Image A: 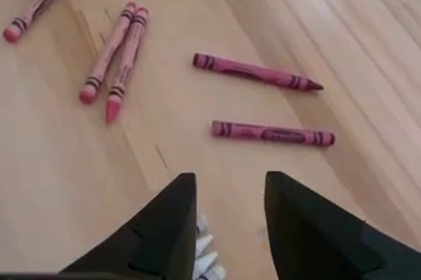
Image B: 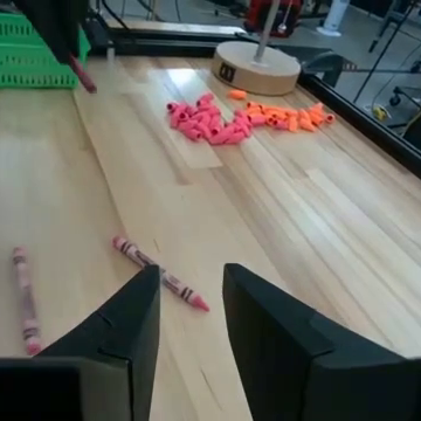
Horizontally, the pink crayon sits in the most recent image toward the left.
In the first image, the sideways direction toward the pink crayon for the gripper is left.
